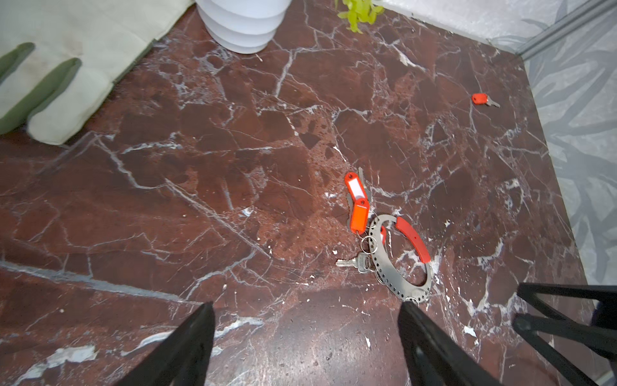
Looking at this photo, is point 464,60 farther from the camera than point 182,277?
Yes
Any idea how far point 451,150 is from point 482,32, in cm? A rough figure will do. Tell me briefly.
Straight-line distance, point 451,150 to point 482,32: 38 centimetres.
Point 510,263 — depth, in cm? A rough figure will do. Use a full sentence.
From the lens, point 510,263 is about 41 centimetres away.
